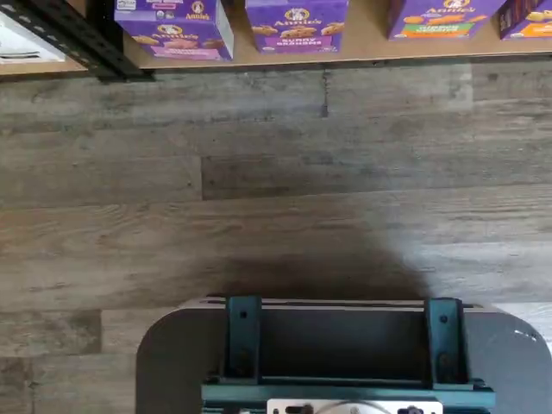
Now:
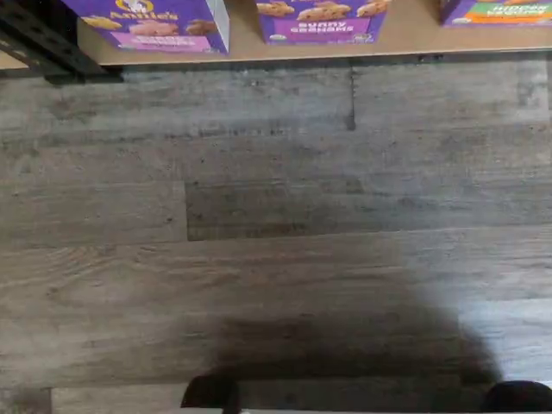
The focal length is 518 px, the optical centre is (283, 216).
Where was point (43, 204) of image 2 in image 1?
[95, 173]
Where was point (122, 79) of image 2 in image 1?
[154, 79]
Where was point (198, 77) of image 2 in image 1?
[211, 77]
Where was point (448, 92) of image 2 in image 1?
[396, 89]
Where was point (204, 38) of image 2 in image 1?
[216, 50]
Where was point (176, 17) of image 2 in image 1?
[197, 37]
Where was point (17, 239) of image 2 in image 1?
[76, 198]
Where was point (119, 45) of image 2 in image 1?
[155, 54]
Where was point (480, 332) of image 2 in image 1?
[419, 267]
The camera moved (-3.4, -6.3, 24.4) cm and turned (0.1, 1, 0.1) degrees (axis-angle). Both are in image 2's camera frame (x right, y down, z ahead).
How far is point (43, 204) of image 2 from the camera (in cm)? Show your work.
Match in image 1: (95, 173)
Lens distortion: small
With the camera's turn undone = (95, 173) rotated by (-0.1, -1, -0.1) degrees = (85, 174)
Parallax in x = 85 − 43 = 42 px
Pixels from centre = 85 − 283 = -198 px
Depth = (focal length × move right − pixels from centre × move ahead) ÷ parallax = (518 × (-3.4) − (-198) × 24.4) ÷ 42 = (-1761.2 − (-4831.2)) ÷ 42 = 3070 ÷ 42 = 73.1 cm
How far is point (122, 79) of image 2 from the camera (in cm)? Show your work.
Match in image 1: (154, 79)
Lens distortion: small
With the camera's turn undone = (154, 79) rotated by (-0.1, -1, -0.1) degrees = (144, 80)
Parallax in x = 144 − 122 = 22 px
Pixels from centre = 144 − 283 = -139 px
Depth = (focal length × move right − pixels from centre × move ahead) ÷ parallax = (518 × (-3.4) − (-139) × 24.4) ÷ 22 = (-1761.2 − (-3391.6)) ÷ 22 = 1630.4 ÷ 22 = 74.1 cm
